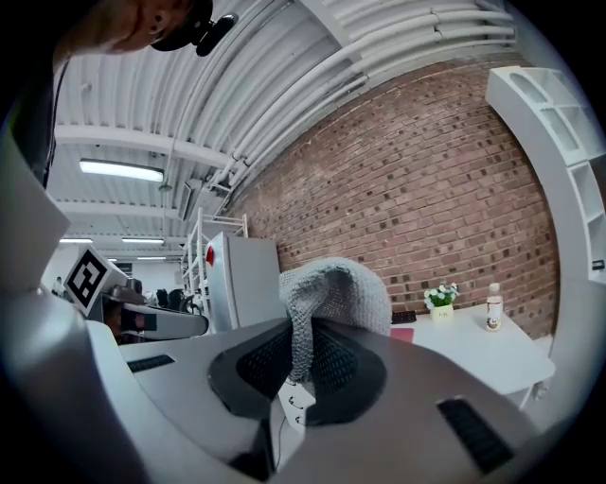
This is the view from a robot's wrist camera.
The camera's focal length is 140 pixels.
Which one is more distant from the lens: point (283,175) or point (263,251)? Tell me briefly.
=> Probably point (283,175).
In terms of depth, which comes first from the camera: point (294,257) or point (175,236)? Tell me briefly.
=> Point (294,257), by the look of it.
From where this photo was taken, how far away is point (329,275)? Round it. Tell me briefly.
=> About 0.1 m from the camera.
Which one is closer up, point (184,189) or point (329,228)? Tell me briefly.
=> Point (329,228) is in front.
